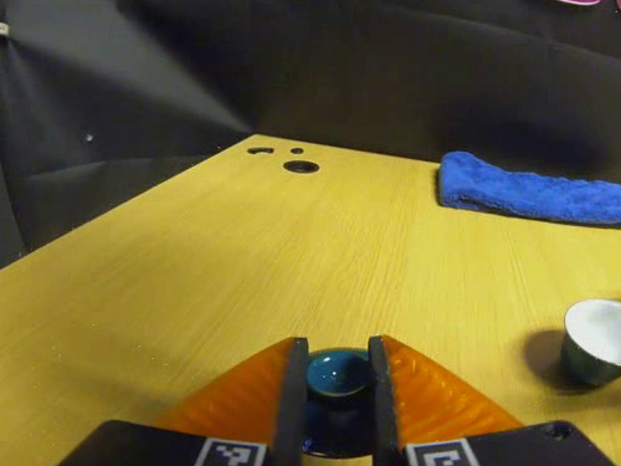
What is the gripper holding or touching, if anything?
A dark, shiny cup-like object with a teal inside
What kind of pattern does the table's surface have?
The table has a fine, streaky wood-grain pattern.
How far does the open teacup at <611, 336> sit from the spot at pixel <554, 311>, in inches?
approx. 3.3 inches
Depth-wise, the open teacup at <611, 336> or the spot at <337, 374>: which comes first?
the spot at <337, 374>
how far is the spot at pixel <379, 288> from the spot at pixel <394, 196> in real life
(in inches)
approx. 9.2 inches
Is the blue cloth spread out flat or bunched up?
The blue cloth is bunched into a long, thick strip rather than spread out flat.
